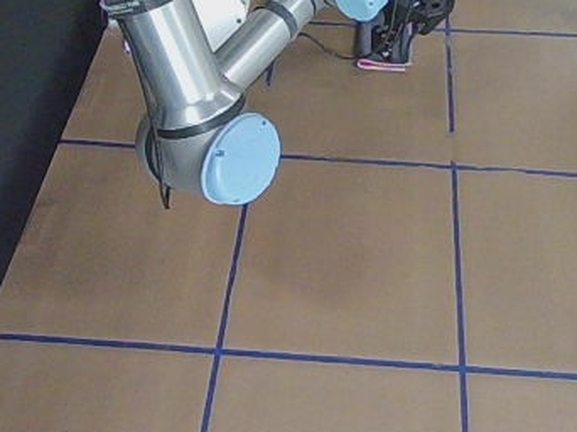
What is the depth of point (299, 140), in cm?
127.2
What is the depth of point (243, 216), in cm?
116.8
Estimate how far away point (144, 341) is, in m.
1.03
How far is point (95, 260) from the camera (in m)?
1.12
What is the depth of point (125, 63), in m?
1.40
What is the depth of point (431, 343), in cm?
103.1
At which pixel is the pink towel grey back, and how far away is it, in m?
(390, 66), 1.394 m
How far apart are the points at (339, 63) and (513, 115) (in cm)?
39.6
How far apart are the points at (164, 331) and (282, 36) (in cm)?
52.5
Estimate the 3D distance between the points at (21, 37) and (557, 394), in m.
1.19
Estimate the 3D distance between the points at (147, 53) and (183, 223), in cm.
52.0
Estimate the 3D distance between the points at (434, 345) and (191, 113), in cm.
56.9
